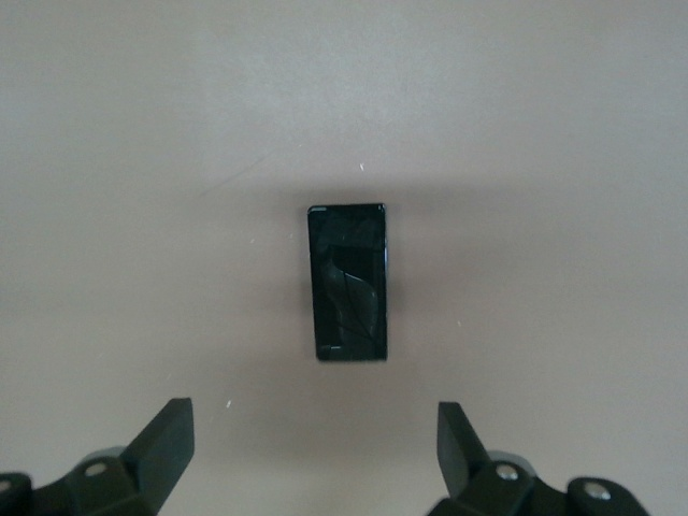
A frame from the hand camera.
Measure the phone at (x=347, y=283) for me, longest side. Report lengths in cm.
15.6
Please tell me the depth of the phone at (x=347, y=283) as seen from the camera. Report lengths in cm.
39.3
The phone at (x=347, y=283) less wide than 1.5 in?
No.
